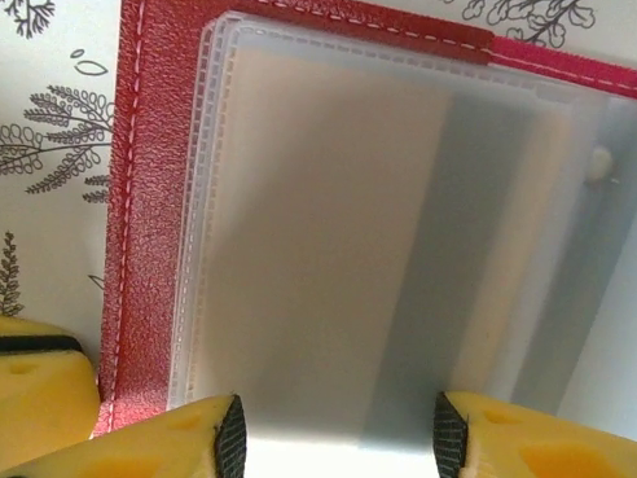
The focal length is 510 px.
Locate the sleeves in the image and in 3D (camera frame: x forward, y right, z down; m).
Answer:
(319, 213), at (0.085, 0.000, -0.004)

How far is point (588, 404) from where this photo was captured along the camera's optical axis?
9.4 centimetres

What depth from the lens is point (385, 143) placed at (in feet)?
0.26

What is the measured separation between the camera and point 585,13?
0.259 ft

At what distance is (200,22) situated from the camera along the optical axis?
0.08 meters

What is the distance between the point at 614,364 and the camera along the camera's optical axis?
0.298 ft

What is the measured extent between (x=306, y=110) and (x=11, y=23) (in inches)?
2.37

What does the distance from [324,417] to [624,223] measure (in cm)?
6.5

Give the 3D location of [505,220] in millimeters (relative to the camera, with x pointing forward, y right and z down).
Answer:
(83, 31, -3)

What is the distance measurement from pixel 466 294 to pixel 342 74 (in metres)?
0.04

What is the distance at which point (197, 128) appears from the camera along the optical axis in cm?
8.4

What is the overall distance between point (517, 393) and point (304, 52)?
2.83 inches

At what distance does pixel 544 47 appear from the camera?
0.08 m

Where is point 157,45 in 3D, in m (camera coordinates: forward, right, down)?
(0.081, -0.026, -0.031)

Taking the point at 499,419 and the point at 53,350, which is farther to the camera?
the point at 53,350

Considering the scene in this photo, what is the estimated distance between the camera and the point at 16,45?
95mm

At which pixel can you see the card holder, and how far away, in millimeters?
(150, 172), 89 millimeters
